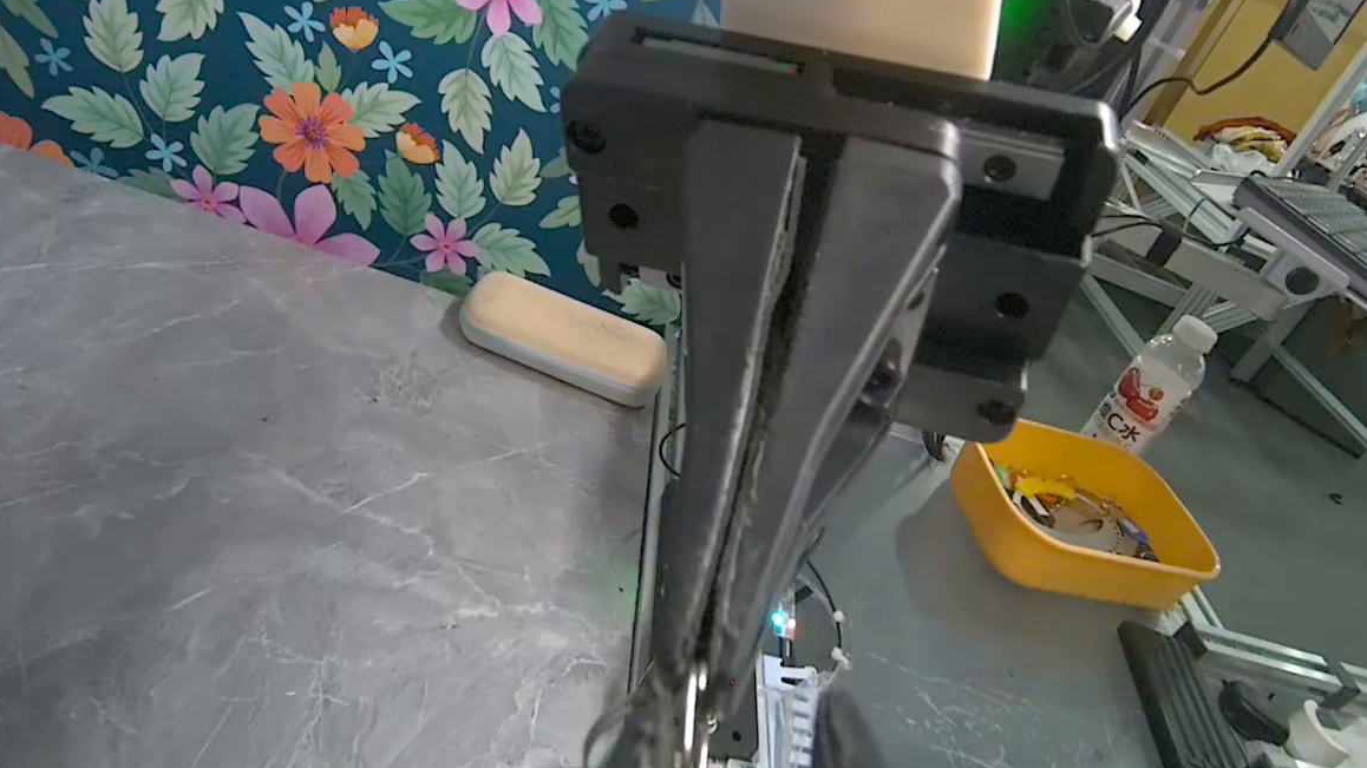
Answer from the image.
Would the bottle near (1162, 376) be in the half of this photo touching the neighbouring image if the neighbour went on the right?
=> Yes
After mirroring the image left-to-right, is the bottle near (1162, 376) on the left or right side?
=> Left
